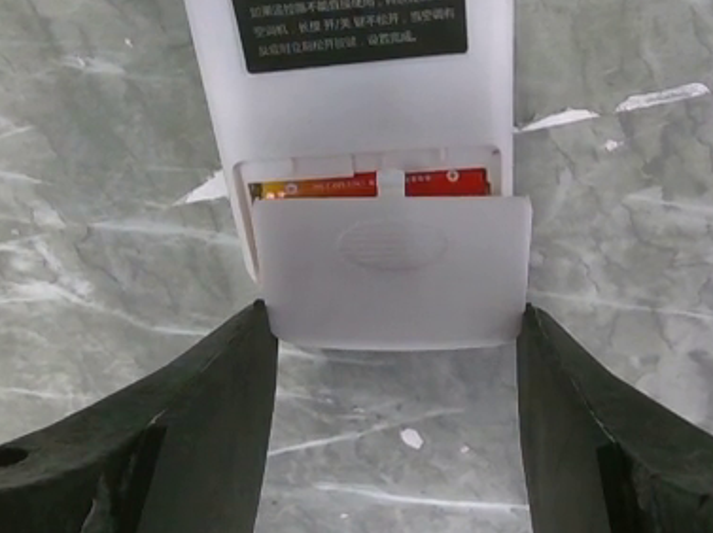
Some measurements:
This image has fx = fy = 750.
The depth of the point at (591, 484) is 7.4 cm.
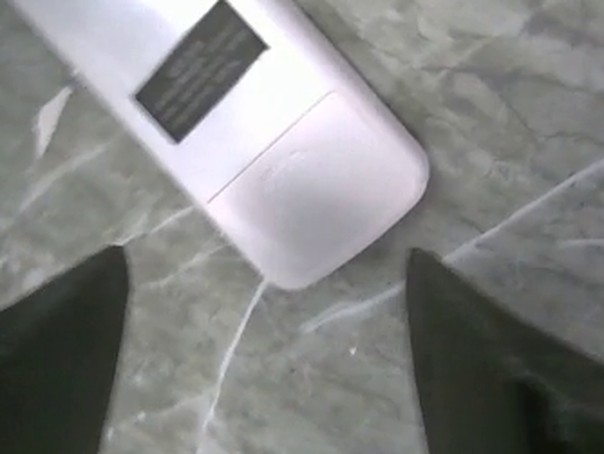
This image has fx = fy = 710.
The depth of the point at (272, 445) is 23.2 cm.
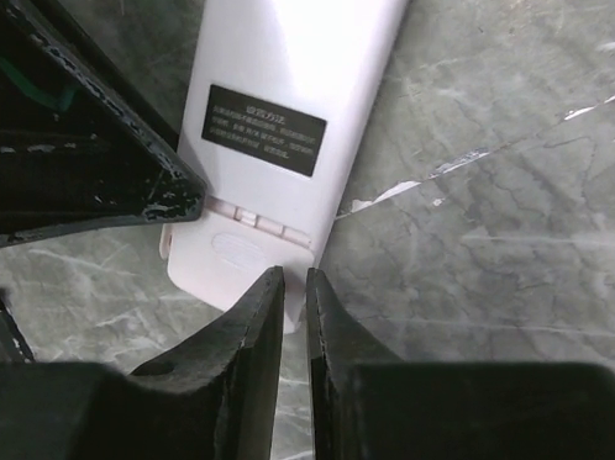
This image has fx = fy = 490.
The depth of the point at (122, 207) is 13.5 cm.
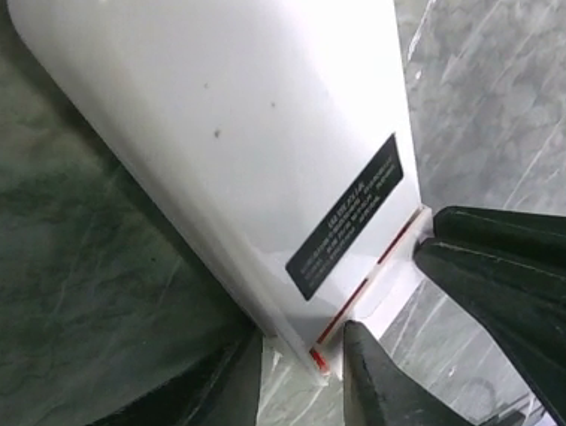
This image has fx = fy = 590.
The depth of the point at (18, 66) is 8.3 cm.
